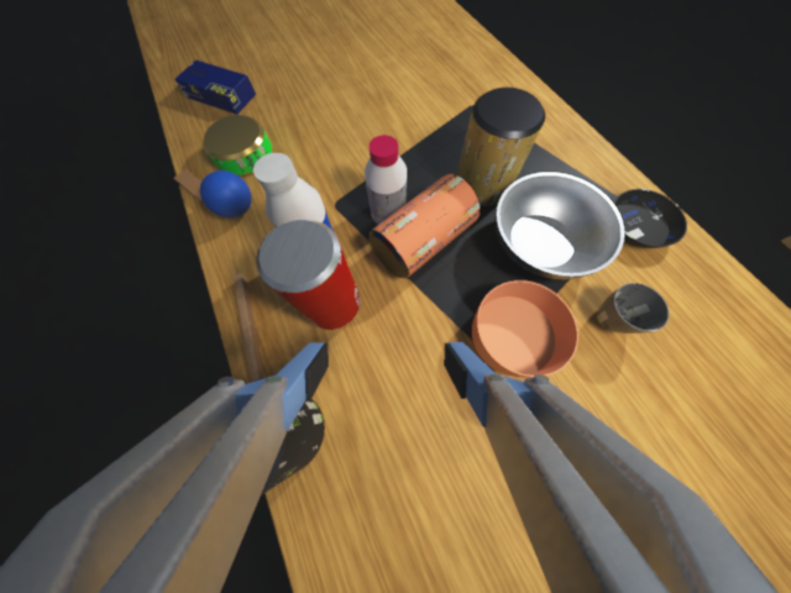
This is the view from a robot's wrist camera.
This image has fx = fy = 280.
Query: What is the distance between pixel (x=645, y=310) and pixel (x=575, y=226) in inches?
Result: 5 in.
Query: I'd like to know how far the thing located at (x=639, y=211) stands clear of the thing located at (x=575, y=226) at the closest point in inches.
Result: 1 in.
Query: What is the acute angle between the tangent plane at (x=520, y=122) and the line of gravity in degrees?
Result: 90 deg.
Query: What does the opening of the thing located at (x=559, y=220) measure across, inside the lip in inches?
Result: 5 in.
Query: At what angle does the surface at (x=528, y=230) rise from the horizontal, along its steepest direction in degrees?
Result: 0 deg.
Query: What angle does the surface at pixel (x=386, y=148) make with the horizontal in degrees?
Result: 1 deg.
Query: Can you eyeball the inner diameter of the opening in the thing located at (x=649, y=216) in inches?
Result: 3 in.
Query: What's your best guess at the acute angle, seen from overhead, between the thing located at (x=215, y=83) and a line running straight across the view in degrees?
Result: 25 deg.
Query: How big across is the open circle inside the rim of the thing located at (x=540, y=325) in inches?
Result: 4 in.
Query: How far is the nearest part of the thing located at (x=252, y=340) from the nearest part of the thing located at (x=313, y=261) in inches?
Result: 2 in.
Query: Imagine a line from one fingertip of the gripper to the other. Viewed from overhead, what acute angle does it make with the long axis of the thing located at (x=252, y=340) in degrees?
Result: 71 deg.
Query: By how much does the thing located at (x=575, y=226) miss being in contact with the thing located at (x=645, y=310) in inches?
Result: 1 in.
